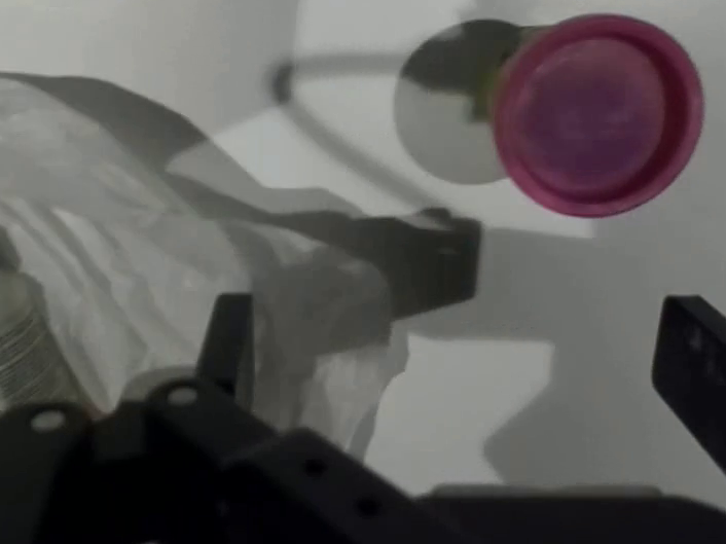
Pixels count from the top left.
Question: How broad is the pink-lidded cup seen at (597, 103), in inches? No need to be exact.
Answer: 2 in.

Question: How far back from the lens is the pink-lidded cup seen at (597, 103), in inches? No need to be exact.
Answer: 7 in.

